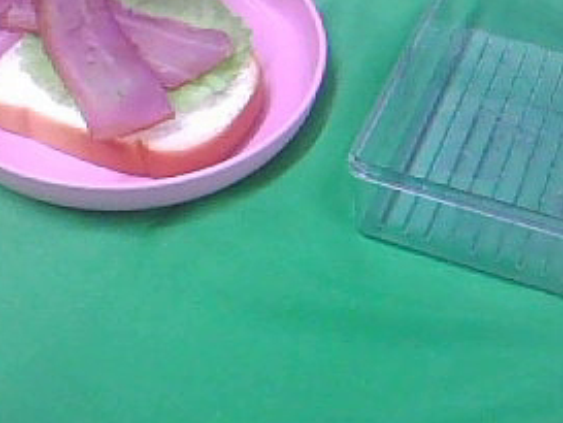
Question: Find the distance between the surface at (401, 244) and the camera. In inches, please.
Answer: 18.5in

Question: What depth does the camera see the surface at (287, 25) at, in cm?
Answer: 55.7cm

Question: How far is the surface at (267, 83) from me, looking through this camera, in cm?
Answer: 53.6cm

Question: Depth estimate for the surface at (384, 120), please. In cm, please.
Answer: 49.1cm

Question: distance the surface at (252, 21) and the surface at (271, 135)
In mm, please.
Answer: 110mm

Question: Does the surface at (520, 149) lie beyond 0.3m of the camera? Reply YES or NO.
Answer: YES

